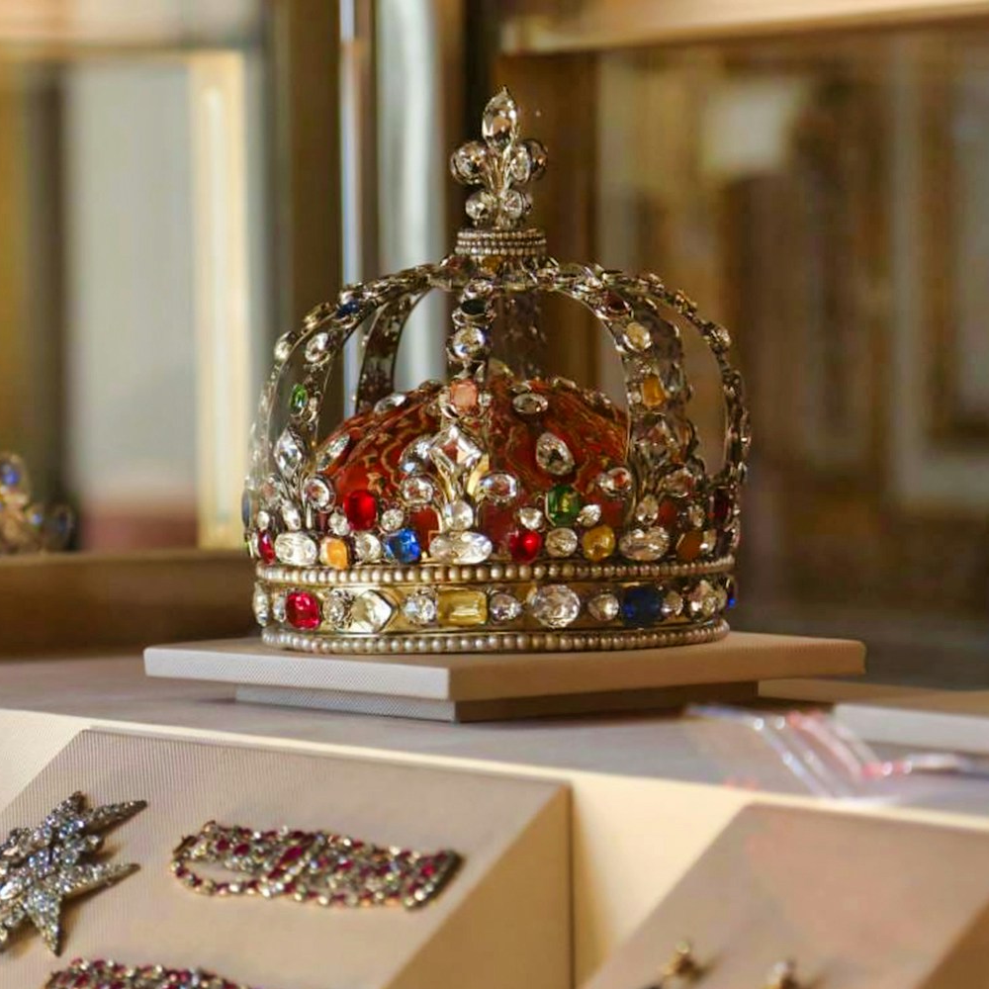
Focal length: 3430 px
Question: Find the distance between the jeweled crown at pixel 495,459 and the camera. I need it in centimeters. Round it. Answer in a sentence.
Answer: In this image, the depth of the jeweled crown at pixel 495,459 is roughly 148 cm.

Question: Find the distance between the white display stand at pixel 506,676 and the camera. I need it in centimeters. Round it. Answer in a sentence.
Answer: In this image, the depth of the white display stand at pixel 506,676 is roughly 144 cm.

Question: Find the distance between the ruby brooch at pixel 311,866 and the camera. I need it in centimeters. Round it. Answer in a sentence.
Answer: In this image, the depth of the ruby brooch at pixel 311,866 is roughly 132 cm.

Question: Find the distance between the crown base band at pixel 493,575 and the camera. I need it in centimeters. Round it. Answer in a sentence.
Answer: In this image, the depth of the crown base band at pixel 493,575 is roughly 147 cm.

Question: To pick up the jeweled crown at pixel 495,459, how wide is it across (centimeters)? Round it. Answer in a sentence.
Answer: The jeweled crown at pixel 495,459 is approximately 22 cm in width.

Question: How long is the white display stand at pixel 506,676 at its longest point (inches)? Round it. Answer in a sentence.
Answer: The estimated length of the white display stand at pixel 506,676 is 12 in.

